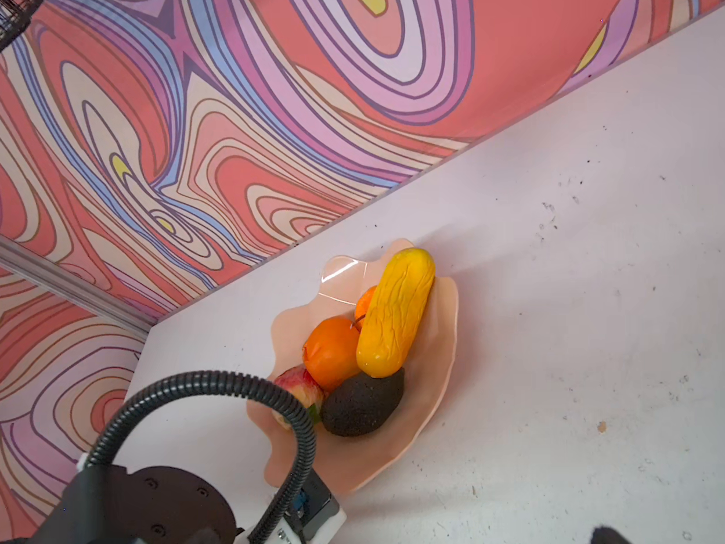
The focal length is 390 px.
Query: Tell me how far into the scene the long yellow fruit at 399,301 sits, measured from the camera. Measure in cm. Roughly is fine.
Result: About 36 cm.
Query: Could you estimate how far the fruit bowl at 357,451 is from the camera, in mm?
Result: About 372 mm.
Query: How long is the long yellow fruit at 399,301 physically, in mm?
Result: About 118 mm.
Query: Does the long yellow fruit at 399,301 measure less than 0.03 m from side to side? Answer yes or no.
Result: No.
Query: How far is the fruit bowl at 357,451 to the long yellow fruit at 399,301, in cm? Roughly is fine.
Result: About 14 cm.
